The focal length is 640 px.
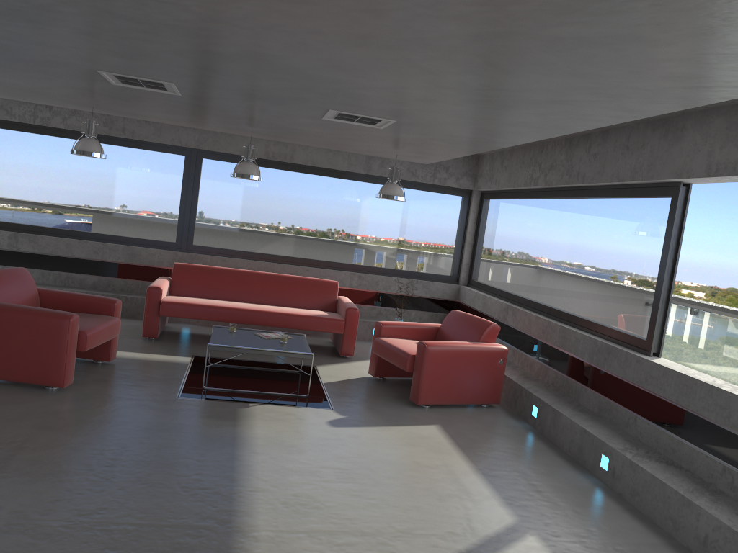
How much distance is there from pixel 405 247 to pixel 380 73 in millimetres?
6325

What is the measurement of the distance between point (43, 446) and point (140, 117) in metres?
4.64

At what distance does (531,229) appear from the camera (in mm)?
8171

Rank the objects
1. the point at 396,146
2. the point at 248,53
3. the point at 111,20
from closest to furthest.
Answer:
the point at 111,20
the point at 248,53
the point at 396,146

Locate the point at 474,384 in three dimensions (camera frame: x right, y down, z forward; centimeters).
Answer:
(109, 111, 660)

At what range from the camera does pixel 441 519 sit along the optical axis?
4019 millimetres

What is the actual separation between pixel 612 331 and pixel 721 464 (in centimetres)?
185

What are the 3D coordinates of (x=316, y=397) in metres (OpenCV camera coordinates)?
(-0.51, 1.19, 6.28)

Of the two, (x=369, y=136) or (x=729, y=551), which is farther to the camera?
(x=369, y=136)

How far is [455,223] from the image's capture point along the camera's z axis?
33.0ft

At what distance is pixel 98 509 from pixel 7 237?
6.48m

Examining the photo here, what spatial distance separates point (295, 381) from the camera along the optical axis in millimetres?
6747

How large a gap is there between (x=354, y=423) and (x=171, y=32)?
356cm

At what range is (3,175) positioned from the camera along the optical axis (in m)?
8.78

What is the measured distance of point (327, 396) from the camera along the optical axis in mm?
6402

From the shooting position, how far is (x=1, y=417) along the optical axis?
4.70 m

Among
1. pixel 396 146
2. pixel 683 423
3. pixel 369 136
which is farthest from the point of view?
pixel 396 146

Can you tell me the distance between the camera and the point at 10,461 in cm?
400

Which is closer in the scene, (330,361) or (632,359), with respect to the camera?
(632,359)

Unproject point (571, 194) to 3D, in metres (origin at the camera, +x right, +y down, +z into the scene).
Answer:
(2.26, -0.92, 7.16)

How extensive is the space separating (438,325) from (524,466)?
2609mm

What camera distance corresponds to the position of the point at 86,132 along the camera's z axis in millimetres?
7297

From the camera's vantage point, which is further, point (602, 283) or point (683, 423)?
point (602, 283)
